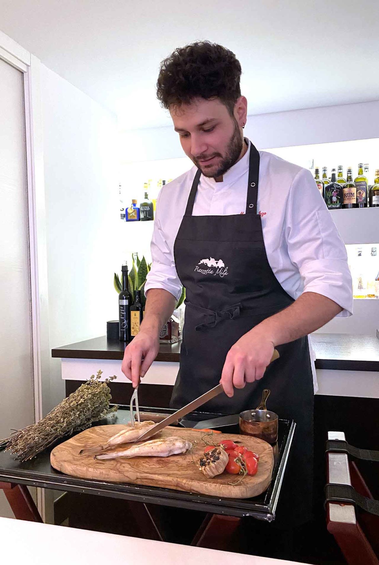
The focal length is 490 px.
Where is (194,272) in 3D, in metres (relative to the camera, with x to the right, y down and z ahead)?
(0.01, -0.03, 1.59)

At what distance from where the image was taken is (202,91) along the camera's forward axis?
132 centimetres

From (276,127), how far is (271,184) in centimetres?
240

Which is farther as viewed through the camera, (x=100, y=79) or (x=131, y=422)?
(x=100, y=79)

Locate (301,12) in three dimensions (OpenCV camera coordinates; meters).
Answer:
(0.55, -1.32, 2.38)

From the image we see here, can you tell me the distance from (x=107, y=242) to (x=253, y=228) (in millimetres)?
2467

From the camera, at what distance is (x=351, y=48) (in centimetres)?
277

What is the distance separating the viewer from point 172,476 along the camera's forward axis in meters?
0.97

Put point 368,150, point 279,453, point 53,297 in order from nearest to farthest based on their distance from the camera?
point 279,453 < point 53,297 < point 368,150

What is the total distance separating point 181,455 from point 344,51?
2.59 m

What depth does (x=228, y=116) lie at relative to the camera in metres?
1.41

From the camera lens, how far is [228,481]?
0.93 m

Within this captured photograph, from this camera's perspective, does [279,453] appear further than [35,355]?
No

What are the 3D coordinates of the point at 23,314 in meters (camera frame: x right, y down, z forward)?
(-0.94, 0.18, 2.76)

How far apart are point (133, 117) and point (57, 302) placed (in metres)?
1.64

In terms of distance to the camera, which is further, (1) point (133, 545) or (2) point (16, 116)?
(2) point (16, 116)

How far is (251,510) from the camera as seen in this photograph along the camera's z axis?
0.85m

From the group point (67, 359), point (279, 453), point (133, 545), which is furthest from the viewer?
point (67, 359)

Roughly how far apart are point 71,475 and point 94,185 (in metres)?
2.88

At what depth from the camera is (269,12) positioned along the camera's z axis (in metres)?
2.38

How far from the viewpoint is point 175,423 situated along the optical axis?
132 cm

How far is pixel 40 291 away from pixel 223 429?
1833 mm

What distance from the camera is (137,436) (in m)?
1.15
